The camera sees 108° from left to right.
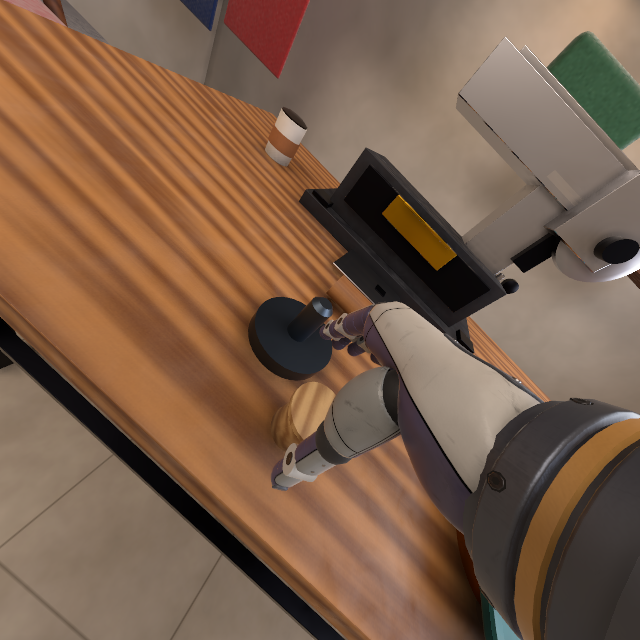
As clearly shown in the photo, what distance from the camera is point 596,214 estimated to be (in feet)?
1.404

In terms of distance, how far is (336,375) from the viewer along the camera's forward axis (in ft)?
1.040

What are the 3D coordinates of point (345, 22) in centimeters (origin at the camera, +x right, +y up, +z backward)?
(18.7, 218.0, -171.0)

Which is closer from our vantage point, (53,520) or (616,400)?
(53,520)

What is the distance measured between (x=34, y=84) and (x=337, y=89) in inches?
91.28

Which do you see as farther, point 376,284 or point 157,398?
point 376,284

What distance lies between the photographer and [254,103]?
220.7cm

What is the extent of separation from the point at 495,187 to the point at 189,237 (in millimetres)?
2300

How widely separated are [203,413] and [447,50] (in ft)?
8.291

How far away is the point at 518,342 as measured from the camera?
220.9 centimetres

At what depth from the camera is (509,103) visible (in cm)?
44.3

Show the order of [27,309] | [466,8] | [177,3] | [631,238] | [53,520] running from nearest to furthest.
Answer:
1. [27,309]
2. [631,238]
3. [53,520]
4. [466,8]
5. [177,3]

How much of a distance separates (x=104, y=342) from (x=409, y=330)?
0.748ft

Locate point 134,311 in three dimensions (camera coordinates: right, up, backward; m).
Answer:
(-0.169, 0.008, -0.212)

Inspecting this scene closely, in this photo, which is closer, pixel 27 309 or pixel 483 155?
pixel 27 309

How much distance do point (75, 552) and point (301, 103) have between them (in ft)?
9.565

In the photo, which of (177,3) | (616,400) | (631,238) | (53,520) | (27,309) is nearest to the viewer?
(27,309)

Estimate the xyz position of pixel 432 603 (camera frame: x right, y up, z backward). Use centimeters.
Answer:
(10.8, -27.1, -22.3)

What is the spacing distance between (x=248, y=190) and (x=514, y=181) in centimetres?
216.5

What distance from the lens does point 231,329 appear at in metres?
0.261

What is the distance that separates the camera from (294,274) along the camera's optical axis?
1.282ft

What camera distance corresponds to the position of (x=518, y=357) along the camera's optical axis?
227.0cm

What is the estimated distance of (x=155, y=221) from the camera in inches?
11.14
